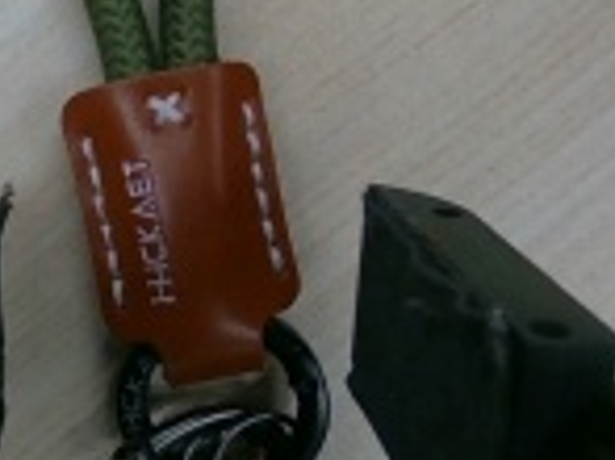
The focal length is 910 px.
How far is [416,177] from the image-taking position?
13.3 cm

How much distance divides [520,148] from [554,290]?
5.8 centimetres

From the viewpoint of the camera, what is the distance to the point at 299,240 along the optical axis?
0.423 ft

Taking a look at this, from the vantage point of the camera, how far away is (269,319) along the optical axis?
4.67 inches

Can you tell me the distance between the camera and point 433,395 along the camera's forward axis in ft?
0.289

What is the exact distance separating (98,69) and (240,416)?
0.163 feet

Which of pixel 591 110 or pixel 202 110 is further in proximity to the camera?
pixel 591 110

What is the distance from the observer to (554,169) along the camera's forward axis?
14.0 centimetres

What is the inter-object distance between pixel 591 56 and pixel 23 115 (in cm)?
8.1

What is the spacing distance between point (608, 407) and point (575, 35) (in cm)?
7.5

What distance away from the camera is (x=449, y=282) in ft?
0.275

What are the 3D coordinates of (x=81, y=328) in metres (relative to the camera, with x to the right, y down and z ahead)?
(-0.031, 0.014, 0.121)

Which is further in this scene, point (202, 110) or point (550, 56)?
point (550, 56)

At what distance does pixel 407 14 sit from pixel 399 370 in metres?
0.057

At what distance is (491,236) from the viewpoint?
0.092 meters

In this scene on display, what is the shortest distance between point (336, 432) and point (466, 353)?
5.6cm

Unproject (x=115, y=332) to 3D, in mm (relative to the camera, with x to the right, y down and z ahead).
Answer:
(-24, 13, 113)

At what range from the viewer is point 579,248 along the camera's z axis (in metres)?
0.142

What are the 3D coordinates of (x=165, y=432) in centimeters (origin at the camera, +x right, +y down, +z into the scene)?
(-1.9, 2.7, 11.9)

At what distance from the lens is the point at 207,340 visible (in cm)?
11.4
